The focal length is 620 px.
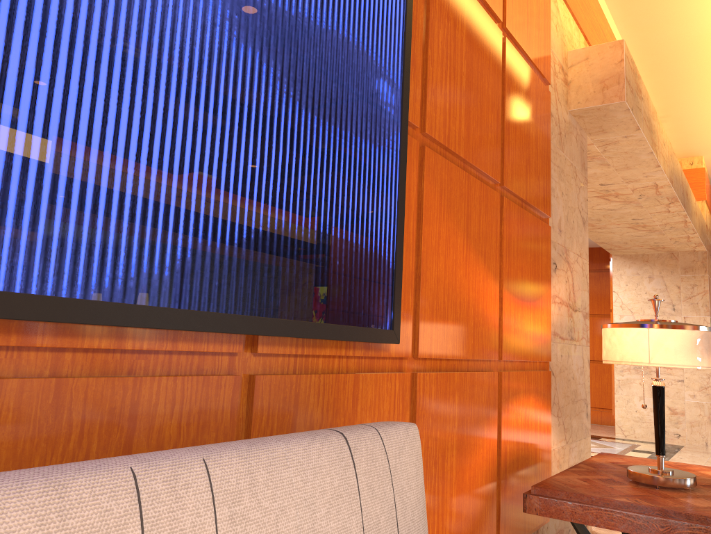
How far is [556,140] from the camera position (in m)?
3.83

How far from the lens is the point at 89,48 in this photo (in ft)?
3.45

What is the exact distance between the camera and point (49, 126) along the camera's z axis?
98 centimetres

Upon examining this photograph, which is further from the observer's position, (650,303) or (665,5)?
(650,303)

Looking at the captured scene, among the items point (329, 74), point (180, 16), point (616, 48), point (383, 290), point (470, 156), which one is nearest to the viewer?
point (180, 16)

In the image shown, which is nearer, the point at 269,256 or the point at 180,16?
the point at 180,16

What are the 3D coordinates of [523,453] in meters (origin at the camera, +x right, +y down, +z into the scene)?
(0.80, 1.00, 2.91)

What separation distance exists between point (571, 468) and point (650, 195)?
405cm

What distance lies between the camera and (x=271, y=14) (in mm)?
1453

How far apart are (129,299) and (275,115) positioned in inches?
22.6

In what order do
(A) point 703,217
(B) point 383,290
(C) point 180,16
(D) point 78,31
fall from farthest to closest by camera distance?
(A) point 703,217
(B) point 383,290
(C) point 180,16
(D) point 78,31

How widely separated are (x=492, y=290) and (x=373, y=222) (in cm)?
108

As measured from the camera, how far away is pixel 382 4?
6.22 ft

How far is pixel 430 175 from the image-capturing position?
2.23m

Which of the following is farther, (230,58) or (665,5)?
(665,5)

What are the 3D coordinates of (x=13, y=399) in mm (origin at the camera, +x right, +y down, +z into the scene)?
(-538, 247, 967)

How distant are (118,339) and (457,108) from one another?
5.68ft

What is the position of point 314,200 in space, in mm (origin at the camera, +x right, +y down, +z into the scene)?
(-103, -106, 1560)

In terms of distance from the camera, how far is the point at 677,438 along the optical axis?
8749mm

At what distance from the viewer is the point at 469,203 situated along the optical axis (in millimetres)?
2522

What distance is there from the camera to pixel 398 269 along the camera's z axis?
188cm

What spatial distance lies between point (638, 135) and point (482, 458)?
9.88 feet

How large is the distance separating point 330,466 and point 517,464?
191 centimetres
